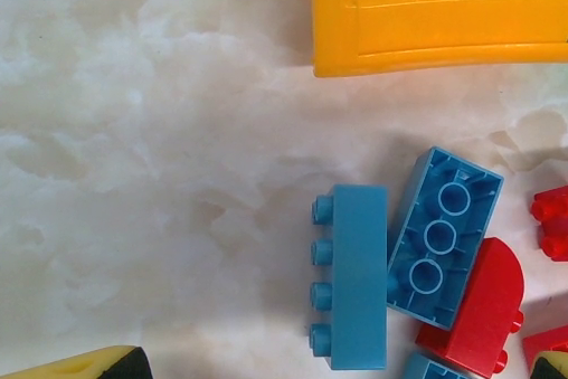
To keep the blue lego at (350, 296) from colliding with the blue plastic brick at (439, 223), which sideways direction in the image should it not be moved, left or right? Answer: right
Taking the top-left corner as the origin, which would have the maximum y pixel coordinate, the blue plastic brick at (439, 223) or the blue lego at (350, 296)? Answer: the blue lego
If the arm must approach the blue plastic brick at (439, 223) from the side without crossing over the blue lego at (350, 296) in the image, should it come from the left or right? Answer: right
